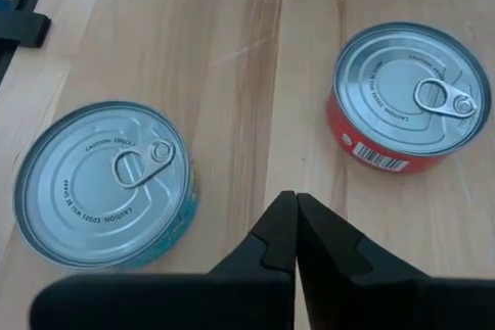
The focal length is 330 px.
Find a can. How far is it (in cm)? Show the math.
Location: (407, 109)
Endpoints: (333, 80), (487, 118)
Size in pixels = sqrt((487 - 333)**2 + (118 - 80)**2) = 159 px
Physical size ~ 8.3 cm
Depth = focal length * physical size / size in pixels = 330 * 8.3 / 159 = 17.2 cm
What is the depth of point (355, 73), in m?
0.185
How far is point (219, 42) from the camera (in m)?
0.232
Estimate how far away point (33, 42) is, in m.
0.226
